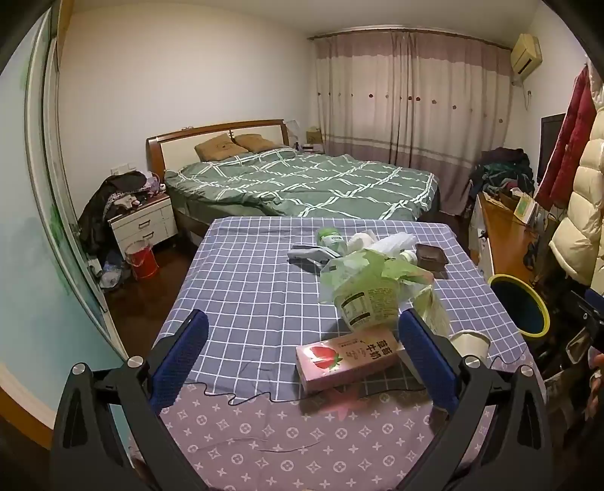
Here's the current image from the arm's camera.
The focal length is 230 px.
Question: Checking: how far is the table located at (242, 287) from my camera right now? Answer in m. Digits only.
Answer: 0.403

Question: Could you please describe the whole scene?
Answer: This is a bedroom with a large bed under a green patterned cover, long curtains and an air conditioner high on the wall. In the foreground, a table with a checked cloth holds a pink box, a printed cup, plastic wrapping and other small items. Two dark gripper fingers reach in from the bottom of the view.

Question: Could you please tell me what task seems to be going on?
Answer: The gripper seems to be getting ready to pick up or tidy the items on the table.

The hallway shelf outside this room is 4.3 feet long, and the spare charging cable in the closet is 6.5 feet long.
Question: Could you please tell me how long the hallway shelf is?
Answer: The hallway shelf is 4.3 feet long.

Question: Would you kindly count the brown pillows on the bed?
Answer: There are two brown pillows on the bed.

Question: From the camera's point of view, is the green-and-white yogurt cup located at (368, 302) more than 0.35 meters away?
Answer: No.

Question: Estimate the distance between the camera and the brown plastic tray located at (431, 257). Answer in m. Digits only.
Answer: 0.428

